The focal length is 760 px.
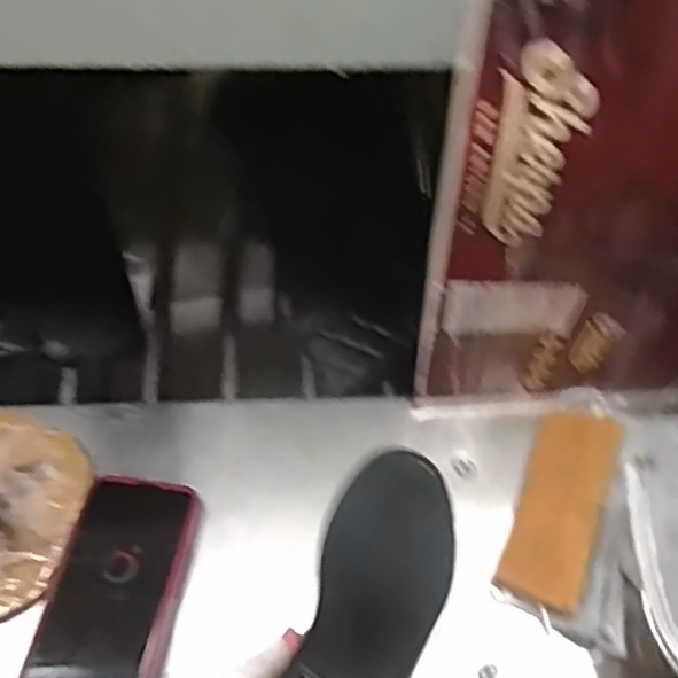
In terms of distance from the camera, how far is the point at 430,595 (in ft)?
1.49

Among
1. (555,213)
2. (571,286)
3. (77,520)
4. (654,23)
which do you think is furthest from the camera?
(77,520)

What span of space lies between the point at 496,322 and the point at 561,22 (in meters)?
0.19

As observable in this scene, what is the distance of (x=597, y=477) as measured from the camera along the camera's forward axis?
0.50 metres

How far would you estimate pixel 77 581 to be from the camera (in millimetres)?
476

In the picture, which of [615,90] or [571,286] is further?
[571,286]

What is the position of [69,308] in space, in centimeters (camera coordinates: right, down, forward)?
(-23.8, -2.4, 69.7)

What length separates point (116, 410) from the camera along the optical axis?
59.1cm

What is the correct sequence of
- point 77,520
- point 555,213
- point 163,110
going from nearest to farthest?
point 555,213 < point 77,520 < point 163,110

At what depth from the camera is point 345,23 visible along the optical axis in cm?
36.5

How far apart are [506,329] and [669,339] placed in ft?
0.38

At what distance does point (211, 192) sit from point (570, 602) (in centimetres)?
46.3

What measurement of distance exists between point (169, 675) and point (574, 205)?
36.4 centimetres

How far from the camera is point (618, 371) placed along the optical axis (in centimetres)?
54.2

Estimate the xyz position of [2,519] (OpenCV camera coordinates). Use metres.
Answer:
(-0.224, 0.121, 0.504)

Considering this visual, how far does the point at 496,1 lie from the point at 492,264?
0.15m

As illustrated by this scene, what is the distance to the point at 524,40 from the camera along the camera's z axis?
0.35 m

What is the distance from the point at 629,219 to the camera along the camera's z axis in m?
0.42

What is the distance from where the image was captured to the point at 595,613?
467mm

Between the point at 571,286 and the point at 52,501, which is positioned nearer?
the point at 571,286

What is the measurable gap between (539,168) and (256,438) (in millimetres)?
284

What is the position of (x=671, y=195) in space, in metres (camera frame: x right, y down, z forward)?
(0.175, -0.073, 0.407)

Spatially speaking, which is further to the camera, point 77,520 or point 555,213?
point 77,520
